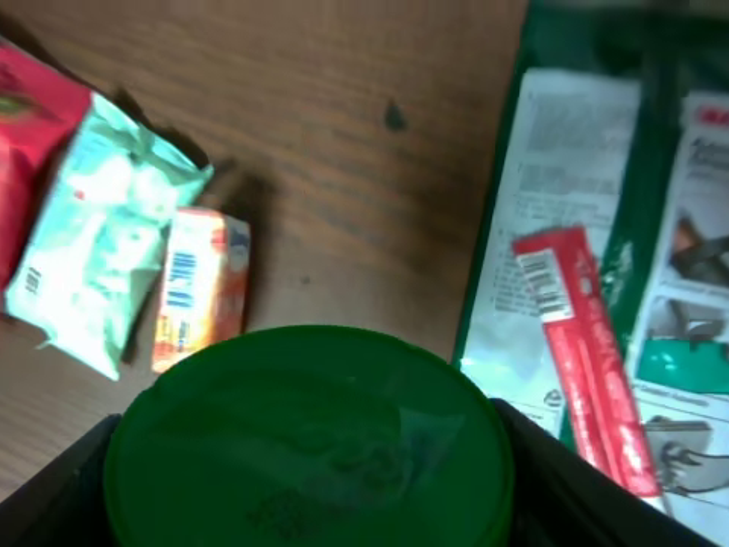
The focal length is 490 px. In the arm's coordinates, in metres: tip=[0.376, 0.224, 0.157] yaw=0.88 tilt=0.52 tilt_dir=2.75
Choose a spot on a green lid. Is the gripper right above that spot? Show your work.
Green lid: at (312, 438)
Spot straight below the gripper: (294, 452)
Error right in the image: about 0.006 m
Error up in the image: about 0.008 m
Image right, in the arm's axes = (cos(yaw), sin(yaw)) = (cos(0.88), sin(0.88)) = (0.637, 0.771)
Image up, in the arm's axes = (-sin(yaw), cos(yaw)) = (-0.771, 0.637)
Move = error right * image right + error up * image up = 0.006 * (0.637, 0.771) + 0.008 * (-0.771, 0.637) = (-0.002, 0.010) m
New position = tip + move = (0.376, 0.224) + (-0.002, 0.010) = (0.374, 0.234) m
Length of the move = sqrt((-0.002)^2 + 0.010^2) = 0.010 m
Lined up (within 0.02 m)? 0.010 < 0.02, so yes
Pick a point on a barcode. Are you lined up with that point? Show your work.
Barcode: at (538, 263)
Spot straight below the gripper: (294, 452)
Error right in the image: about 0.089 m
Error up in the image: about 0.048 m
Image right, in the arm's axes = (cos(yaw), sin(yaw)) = (cos(0.88), sin(0.88)) = (0.637, 0.771)
Image up, in the arm's axes = (-sin(yaw), cos(yaw)) = (-0.771, 0.637)
Move = error right * image right + error up * image up = 0.089 * (0.637, 0.771) + 0.048 * (-0.771, 0.637) = (0.020, 0.099) m
New position = tip + move = (0.376, 0.224) + (0.020, 0.099) = (0.396, 0.323) m
Length of the move = sqrt(0.020^2 + 0.099^2) = 0.101 m
Lined up (within 0.02 m)? 0.101 >= 0.02, so no
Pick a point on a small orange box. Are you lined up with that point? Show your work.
Small orange box: at (207, 256)
Spot straight below the gripper: (294, 452)
Error right in the image: about -0.057 m
Error up in the image: about 0.048 m
Image right, in the arm's axes = (cos(yaw), sin(yaw)) = (cos(0.88), sin(0.88)) = (0.637, 0.771)
Image up, in the arm's axes = (-sin(yaw), cos(yaw)) = (-0.771, 0.637)
Move = error right * image right + error up * image up = -0.057 * (0.637, 0.771) + 0.048 * (-0.771, 0.637) = (-0.073, -0.013) m
New position = tip + move = (0.376, 0.224) + (-0.073, -0.013) = (0.303, 0.211) m
Length of the move = sqrt((-0.073)^2 + (-0.013)^2) = 0.074 m
Lined up (within 0.02 m)? 0.074 >= 0.02, so no
